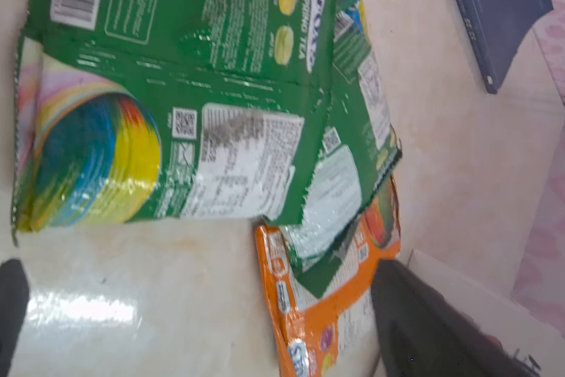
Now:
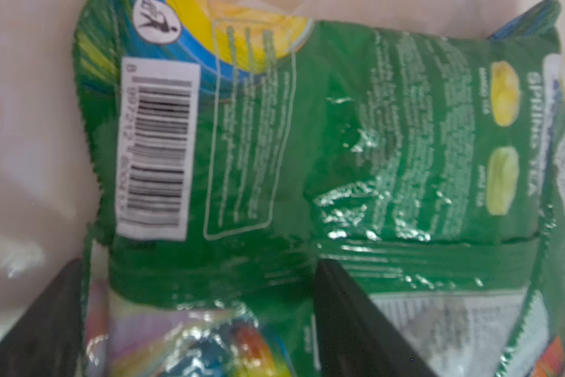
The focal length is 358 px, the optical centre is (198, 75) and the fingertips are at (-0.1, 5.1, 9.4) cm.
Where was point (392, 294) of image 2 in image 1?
[222, 104]
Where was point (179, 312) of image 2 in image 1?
[88, 73]
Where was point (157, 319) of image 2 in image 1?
[74, 74]
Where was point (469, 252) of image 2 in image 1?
[266, 85]
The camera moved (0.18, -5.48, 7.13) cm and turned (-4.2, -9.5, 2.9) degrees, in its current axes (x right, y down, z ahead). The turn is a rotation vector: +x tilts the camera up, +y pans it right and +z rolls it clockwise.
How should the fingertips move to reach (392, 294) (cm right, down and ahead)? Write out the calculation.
In image 1: (222, 104)
Lens distortion: small
With the camera's turn undone = (222, 104) rotated by (4.2, 9.5, -2.9) degrees = (284, 75)
Parallax in y = 75 - 294 = -219 px
Pixels from centre = 75 - 75 = 0 px
Depth = (focal length * move down - pixels from centre * move ahead) / parallax = (358 * (-5.48) - 0 * 7.13) / (-219) = (-1961.84 - 0) / (-219) = -1961.84 / (-219) = 9.0 cm
Right of the camera ~ 4.9 cm
Down from the camera ~ 5.1 cm
From the fingertips = (right, down, depth) - fingertips = (4.9, 5.1, 9.0) - (-0.1, 5.1, 9.4) = (5.0, 0.0, -0.4) cm
Would the fingertips close on that exact spot? maybe
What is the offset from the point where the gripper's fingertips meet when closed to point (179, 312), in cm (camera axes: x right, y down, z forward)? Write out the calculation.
In image 1: (88, 73)
Lens distortion: small
With the camera's turn undone = (88, 73) rotated by (4.2, 9.5, -2.9) degrees = (150, 51)
Parallax in y = 51 - 312 = -261 px
Pixels from centre = 51 - 75 = -24 px
Depth = (focal length * move down - pixels from centre * move ahead) / parallax = (358 * (-5.48) - (-24) * 7.13) / (-261) = (-1961.84 - (-171.12)) / (-261) = -1790.72 / (-261) = 6.9 cm
Right of the camera ~ -0.3 cm
Down from the camera ~ 4.3 cm
From the fingertips = (right, down, depth) - fingertips = (-0.3, 4.3, 6.9) - (-0.1, 5.1, 9.4) = (-0.2, -0.8, -2.5) cm
Would the fingertips close on that exact spot? no
